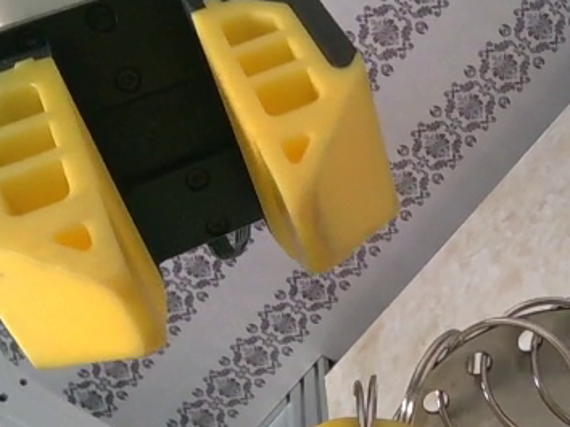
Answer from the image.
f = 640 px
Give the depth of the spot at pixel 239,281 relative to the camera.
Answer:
Roughly 80.2 cm from the viewpoint.
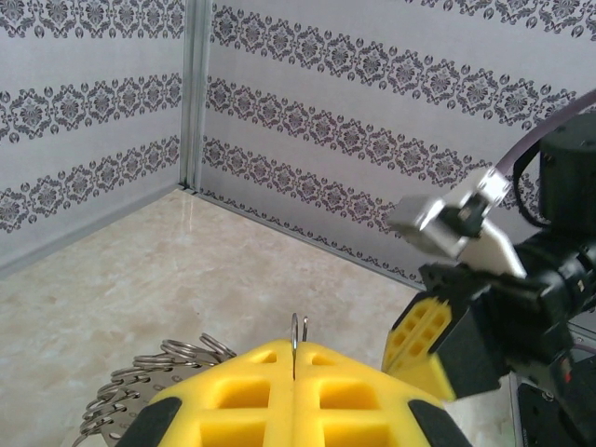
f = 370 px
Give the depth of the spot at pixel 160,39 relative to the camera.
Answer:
Roughly 67.3 cm from the viewpoint.
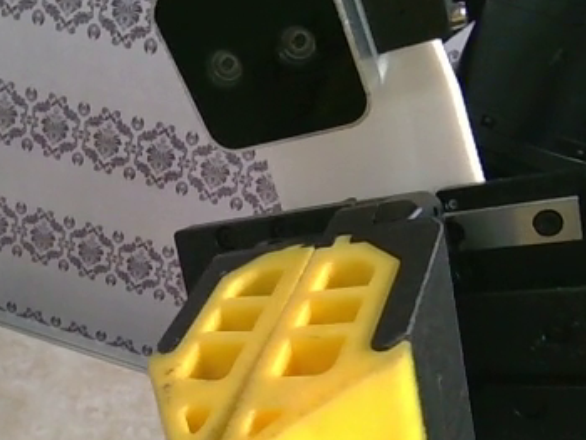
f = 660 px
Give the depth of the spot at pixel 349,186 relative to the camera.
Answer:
Roughly 17.7 cm from the viewpoint.
